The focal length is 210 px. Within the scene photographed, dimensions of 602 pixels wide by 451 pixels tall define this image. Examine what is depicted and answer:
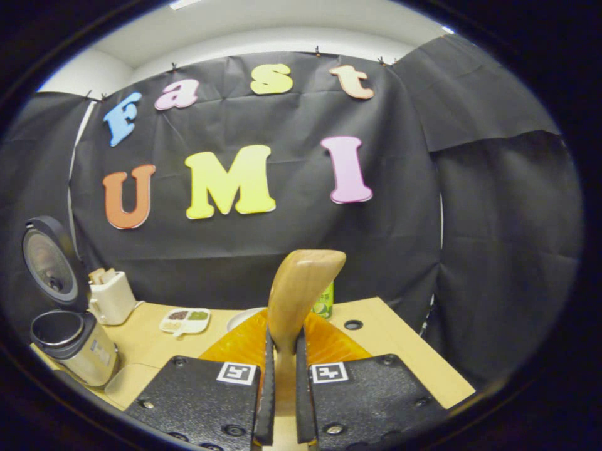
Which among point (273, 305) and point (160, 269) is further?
point (160, 269)

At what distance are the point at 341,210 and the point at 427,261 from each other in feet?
1.637

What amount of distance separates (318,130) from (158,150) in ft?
2.282

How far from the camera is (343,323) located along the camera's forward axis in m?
0.523

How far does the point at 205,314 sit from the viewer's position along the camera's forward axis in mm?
556

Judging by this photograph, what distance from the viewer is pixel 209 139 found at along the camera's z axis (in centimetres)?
70.0

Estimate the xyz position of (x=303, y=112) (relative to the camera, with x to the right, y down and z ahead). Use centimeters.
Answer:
(2.7, -55.2, 73.9)

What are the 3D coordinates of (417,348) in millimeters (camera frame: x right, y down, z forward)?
(299, 334, 341)

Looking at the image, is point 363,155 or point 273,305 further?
point 363,155

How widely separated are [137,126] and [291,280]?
3.454 feet

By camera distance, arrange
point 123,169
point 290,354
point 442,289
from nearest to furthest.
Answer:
point 290,354 → point 123,169 → point 442,289

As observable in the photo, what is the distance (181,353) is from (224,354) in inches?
18.84

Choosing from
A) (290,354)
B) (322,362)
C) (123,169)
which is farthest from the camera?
(123,169)

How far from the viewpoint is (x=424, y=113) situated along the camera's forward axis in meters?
0.673

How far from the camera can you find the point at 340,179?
737 millimetres

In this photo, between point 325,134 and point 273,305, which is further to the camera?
point 325,134

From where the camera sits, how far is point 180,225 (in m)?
0.697

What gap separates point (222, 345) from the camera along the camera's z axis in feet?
0.272

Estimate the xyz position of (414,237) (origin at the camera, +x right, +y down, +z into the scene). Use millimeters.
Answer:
(495, 53, 769)

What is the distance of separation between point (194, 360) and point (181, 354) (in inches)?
19.12

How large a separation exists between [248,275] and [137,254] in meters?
0.508

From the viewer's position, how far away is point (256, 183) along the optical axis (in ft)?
2.425

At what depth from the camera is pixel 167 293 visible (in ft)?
2.235
